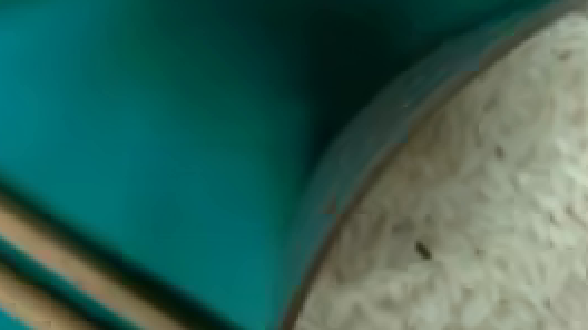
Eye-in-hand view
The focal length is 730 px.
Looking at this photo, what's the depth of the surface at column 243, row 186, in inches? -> The surface at column 243, row 186 sits about 5.6 in away.
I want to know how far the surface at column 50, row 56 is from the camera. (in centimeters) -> Estimated at 13.6 cm.
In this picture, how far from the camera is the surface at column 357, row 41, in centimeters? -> It's about 13.2 cm away.
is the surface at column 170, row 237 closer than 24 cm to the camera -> yes
